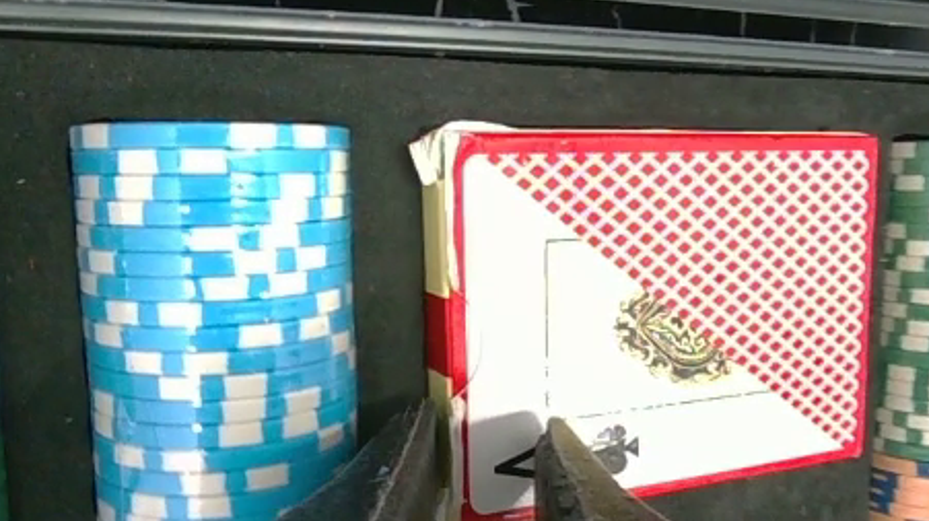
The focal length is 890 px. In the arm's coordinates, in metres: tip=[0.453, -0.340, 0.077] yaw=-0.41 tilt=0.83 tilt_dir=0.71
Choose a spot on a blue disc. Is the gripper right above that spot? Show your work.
Blue disc: at (155, 130)
Going straight down, the gripper lands at: (480, 429)
Error right in the image: about -0.050 m
Error up in the image: about 0.048 m
Image right, in the arm's axes = (cos(yaw), sin(yaw)) = (cos(-0.41), sin(-0.41)) = (0.917, -0.399)
Image up, in the arm's axes = (-sin(yaw), cos(yaw)) = (0.399, 0.917)
Move = error right * image right + error up * image up = -0.050 * (0.917, -0.399) + 0.048 * (0.399, 0.917) = (-0.027, 0.064) m
New position = tip + move = (0.453, -0.340) + (-0.027, 0.064) = (0.426, -0.276) m
Length of the move = sqrt((-0.027)^2 + 0.064^2) = 0.069 m
Lined up (within 0.02 m)? 0.069 >= 0.02, so no
